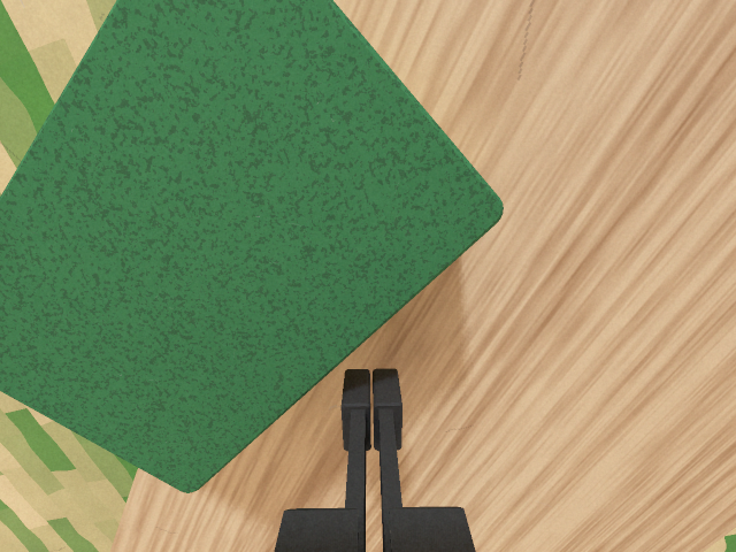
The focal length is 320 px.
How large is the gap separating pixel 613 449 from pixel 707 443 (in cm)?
4.0

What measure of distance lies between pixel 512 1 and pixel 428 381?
11.6 cm

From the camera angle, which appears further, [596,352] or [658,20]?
[596,352]

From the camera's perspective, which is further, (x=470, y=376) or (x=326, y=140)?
(x=470, y=376)

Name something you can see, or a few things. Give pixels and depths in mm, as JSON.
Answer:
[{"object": "sponge", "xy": [219, 225], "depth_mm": 63}]

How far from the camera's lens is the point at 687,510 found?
14.7 centimetres

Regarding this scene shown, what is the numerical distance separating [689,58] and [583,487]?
6.38 inches

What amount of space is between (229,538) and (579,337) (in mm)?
176

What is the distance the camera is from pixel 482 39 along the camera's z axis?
0.082 meters

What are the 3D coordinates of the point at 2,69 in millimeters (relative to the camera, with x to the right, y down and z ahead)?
(-95, -54, 83)

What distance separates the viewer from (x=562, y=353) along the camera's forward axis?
0.116 meters

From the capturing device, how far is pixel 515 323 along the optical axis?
0.111 metres

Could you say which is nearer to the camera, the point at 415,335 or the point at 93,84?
the point at 93,84

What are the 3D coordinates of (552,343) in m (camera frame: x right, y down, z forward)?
(0.067, 0.024, 0.114)

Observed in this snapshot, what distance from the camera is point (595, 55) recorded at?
8.4cm

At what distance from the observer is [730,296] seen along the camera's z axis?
0.109m

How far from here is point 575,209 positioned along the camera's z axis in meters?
0.098

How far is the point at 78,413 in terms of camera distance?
0.257 feet
